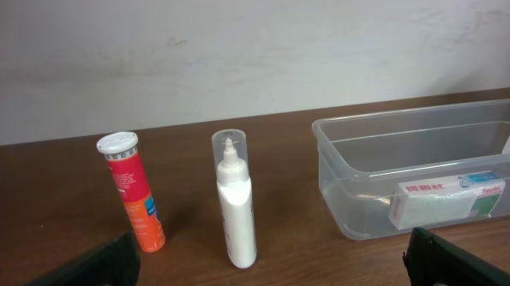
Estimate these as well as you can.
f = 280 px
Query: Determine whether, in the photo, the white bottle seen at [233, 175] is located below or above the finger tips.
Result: Above.
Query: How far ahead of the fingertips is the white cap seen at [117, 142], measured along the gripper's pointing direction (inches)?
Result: 6.1 in.
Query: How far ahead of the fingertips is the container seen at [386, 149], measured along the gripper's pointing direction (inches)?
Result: 11.3 in.
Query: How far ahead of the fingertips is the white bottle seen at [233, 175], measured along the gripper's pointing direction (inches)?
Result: 5.2 in.
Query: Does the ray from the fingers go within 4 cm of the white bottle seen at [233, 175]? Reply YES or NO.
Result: NO.
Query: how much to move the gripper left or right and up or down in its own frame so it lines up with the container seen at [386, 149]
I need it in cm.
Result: Right by 16.0 cm / down by 10.8 cm.
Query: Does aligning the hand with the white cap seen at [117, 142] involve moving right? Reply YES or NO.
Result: NO.
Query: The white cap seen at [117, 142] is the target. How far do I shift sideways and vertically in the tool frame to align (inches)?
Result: Left by 5.6 in / down by 1.4 in.
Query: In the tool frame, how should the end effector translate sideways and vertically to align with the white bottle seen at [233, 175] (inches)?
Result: Left by 1.4 in / down by 2.2 in.
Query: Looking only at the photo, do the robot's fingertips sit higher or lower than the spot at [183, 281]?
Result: Higher.
